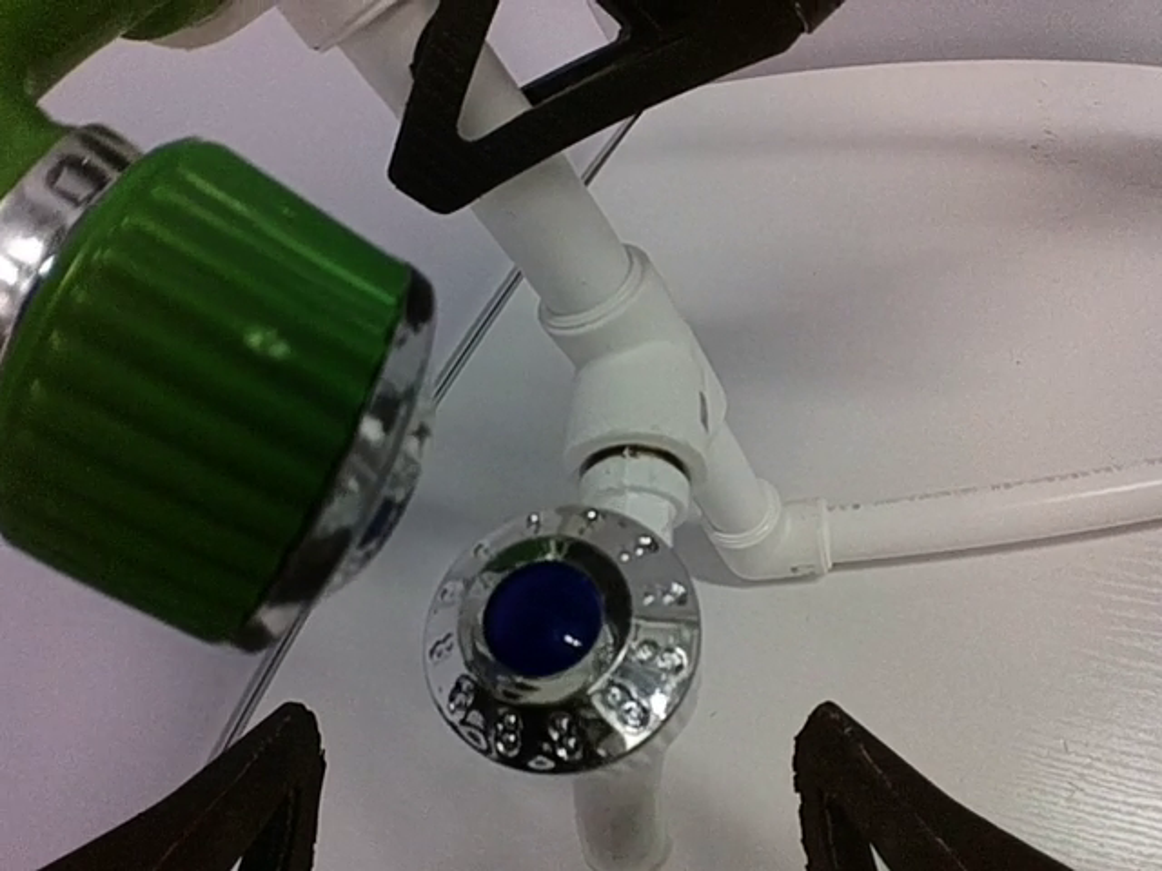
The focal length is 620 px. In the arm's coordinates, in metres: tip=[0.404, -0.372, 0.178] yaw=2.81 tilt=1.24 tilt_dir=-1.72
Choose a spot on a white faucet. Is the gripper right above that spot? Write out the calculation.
White faucet: pixel (563, 636)
Spot straight below the gripper: (567, 736)
Error right in the picture ≈ 0.015 m
Error up in the picture ≈ 0.005 m
Picture right, in the arm's axes = (cos(yaw), sin(yaw)) = (cos(2.81), sin(2.81)) = (-0.946, 0.326)
Picture up, in the arm's axes = (-sin(yaw), cos(yaw)) = (-0.326, -0.946)
Move = error right × picture right + error up × picture up = 0.015 × (-0.946, 0.326) + 0.005 × (-0.326, -0.946) = (-0.016, 0.000) m
Target = tip + move = (0.404, -0.372) + (-0.016, 0.000) = (0.388, -0.372) m
Length of the move = √((-0.016)² + 0.000²) = 0.016 m
Lined up (within 0.02 m)? 0.016 < 0.02, so yes
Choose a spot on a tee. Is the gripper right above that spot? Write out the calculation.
Tee: pixel (625, 363)
Spot straight below the gripper: (567, 736)
Error right in the picture ≈ 0.014 m
Error up in the picture ≈ 0.092 m
Picture right, in the arm's axes = (cos(yaw), sin(yaw)) = (cos(2.81), sin(2.81)) = (-0.946, 0.326)
Picture up, in the arm's axes = (-sin(yaw), cos(yaw)) = (-0.326, -0.946)
Move = error right × picture right + error up × picture up = 0.014 × (-0.946, 0.326) + 0.092 × (-0.326, -0.946) = (-0.043, -0.082) m
Target = tip + move = (0.404, -0.372) + (-0.043, -0.082) = (0.361, -0.454) m
Length of the move = √((-0.043)² + (-0.082)²) = 0.093 m
Lined up (within 0.02 m)? 0.093 ≥ 0.02, so no
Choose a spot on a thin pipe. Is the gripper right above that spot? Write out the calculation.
Thin pipe: pixel (525, 207)
Spot straight below the gripper: (567, 736)
Error right in the picture ≈ 0.012 m, ignoring height (the point only appears left of the landing spot because of the viewpoint)
Error up in the picture ≈ 0.098 m
Picture right, in the arm's axes = (cos(yaw), sin(yaw)) = (cos(2.81), sin(2.81)) = (-0.946, 0.326)
Picture up, in the arm's axes = (-sin(yaw), cos(yaw)) = (-0.326, -0.946)
Move = error right × picture right + error up × picture up = 0.012 × (-0.946, 0.326) + 0.098 × (-0.326, -0.946) = (-0.043, -0.089) m
Target = tip + move = (0.404, -0.372) + (-0.043, -0.089) = (0.361, -0.461) m
Length of the move = √((-0.043)² + (-0.089)²) = 0.099 m
Lined up (within 0.02 m)? 0.099 ≥ 0.02, so no
